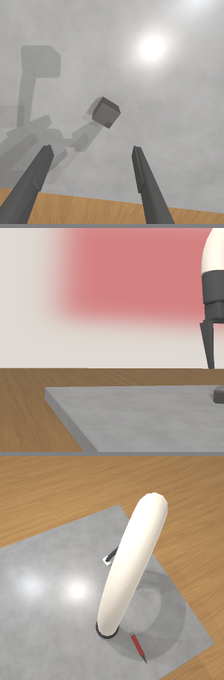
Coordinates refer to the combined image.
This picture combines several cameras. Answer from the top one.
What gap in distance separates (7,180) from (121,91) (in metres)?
0.245

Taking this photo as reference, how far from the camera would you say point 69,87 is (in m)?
0.157

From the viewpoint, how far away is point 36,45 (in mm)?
137

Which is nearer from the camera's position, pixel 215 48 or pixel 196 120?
pixel 215 48

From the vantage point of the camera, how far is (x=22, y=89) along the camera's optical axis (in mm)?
154

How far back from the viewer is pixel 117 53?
14.6cm

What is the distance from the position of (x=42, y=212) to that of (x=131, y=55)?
177.5cm

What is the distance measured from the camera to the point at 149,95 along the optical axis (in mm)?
168

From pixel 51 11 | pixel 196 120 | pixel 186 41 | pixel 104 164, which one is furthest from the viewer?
pixel 104 164

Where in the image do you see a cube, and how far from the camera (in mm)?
(106, 112), 147 mm

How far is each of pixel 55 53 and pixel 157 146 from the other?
7.32 inches

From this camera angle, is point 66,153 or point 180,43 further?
point 66,153

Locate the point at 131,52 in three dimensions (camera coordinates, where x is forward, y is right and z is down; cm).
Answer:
(14.7, 2.2, -6.7)

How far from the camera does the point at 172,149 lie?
204 mm

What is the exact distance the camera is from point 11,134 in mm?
178

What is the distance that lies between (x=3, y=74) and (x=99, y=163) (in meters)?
0.178

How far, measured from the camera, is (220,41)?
0.149 metres

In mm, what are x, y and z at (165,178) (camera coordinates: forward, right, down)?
(229, 92, 115)
